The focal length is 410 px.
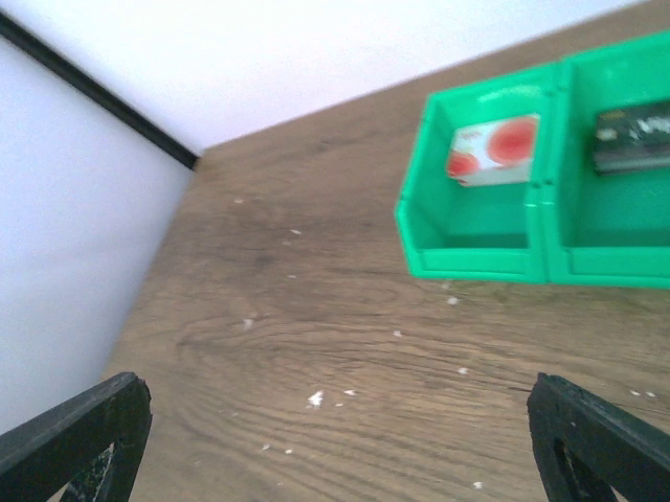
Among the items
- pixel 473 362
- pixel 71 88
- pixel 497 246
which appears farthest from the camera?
pixel 71 88

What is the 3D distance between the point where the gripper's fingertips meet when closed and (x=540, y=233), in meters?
0.254

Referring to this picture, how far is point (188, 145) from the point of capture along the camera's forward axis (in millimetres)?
912

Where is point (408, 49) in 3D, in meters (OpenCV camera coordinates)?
(0.100, -0.267, 0.538)

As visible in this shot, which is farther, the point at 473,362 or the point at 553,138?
the point at 473,362

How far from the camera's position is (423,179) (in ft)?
1.263

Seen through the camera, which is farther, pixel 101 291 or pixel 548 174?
pixel 101 291

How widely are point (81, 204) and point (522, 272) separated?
777 millimetres

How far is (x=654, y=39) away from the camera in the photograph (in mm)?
295

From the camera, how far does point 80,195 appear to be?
76.7 cm

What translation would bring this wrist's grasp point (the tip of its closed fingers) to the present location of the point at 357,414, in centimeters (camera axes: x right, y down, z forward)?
(2.2, 12.2, 29.4)

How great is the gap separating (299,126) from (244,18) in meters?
0.189

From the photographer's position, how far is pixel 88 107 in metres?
0.783

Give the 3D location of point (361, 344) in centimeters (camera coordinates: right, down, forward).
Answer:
(3.0, 9.7, 42.2)

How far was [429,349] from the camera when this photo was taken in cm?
37.6

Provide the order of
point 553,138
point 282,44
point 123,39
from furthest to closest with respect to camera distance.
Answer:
point 123,39 → point 282,44 → point 553,138

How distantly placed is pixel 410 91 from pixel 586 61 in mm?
268

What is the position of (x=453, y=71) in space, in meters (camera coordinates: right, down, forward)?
(0.157, -0.234, 0.529)

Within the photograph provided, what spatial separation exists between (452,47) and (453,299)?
0.335 metres

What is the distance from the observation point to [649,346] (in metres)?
0.280

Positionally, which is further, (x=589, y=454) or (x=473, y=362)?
(x=473, y=362)

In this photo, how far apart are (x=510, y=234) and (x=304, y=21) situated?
0.391 meters

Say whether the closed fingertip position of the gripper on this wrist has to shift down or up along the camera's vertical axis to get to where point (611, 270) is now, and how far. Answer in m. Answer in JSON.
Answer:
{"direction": "up", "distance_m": 0.021}

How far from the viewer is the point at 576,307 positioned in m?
0.318

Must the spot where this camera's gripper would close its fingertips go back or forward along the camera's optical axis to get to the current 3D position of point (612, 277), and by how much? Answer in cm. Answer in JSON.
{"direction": "forward", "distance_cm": 18.1}

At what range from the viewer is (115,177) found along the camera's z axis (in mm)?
817

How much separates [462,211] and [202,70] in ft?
1.668
